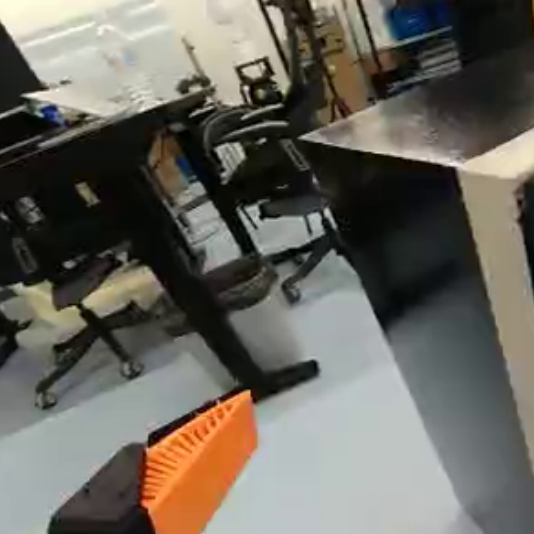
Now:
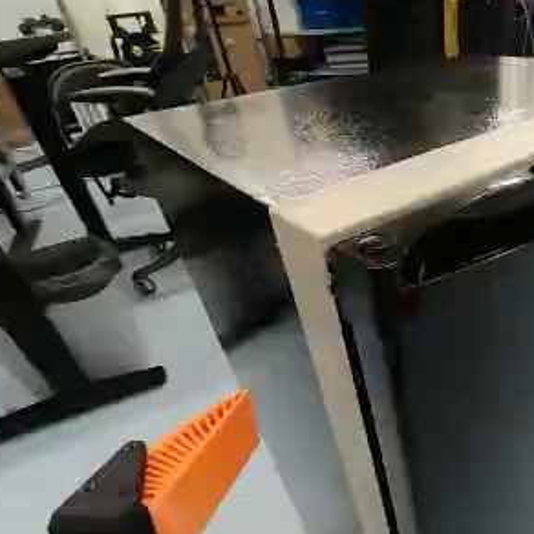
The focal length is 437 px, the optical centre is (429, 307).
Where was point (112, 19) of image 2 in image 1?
[239, 69]
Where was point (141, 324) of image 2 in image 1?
[293, 326]
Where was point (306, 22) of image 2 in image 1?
[399, 34]
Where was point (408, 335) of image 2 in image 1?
out of view
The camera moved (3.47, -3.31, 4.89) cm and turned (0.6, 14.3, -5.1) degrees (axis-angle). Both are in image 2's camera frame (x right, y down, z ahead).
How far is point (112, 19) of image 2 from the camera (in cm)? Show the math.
Same point in image 1: (239, 69)
Lens distortion: too large to triangulate
Estimated depth ≈ 253.7 cm
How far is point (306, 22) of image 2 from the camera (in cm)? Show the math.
Same point in image 1: (399, 34)
Lens distortion: small
Corrected for the turn = (399, 34) rotated by (-0.6, -14.3, 5.1) degrees = (312, 22)
Disparity in x = 312 - 306 = 6 px, too small to triangulate
Estimated depth ≈ 434.4 cm
